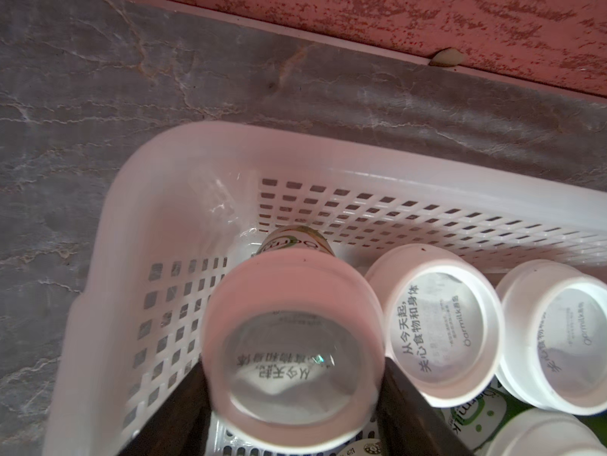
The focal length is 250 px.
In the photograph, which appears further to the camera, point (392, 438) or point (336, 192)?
point (336, 192)

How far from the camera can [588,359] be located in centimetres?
13.8

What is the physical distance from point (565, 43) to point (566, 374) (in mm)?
242

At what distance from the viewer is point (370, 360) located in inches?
3.08

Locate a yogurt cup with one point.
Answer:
(293,311)

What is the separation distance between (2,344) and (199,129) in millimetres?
211

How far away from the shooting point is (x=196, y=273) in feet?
0.43

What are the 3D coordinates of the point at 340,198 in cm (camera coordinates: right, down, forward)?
(1.6, -1.2, 11.4)

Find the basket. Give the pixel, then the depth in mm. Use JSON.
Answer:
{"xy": [208, 143], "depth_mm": 87}

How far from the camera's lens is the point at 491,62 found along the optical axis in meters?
0.25

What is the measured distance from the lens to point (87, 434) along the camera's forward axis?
7.9cm

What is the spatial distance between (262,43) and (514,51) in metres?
0.22

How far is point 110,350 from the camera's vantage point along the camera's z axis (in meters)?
0.08

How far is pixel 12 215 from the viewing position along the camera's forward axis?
168 millimetres

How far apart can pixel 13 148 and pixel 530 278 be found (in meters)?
0.33

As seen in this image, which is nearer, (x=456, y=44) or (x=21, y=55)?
(x=21, y=55)

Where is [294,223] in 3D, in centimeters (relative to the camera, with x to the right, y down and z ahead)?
(-0.5, -0.3, 14.5)

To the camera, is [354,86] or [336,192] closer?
[336,192]

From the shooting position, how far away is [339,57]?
8.26 inches
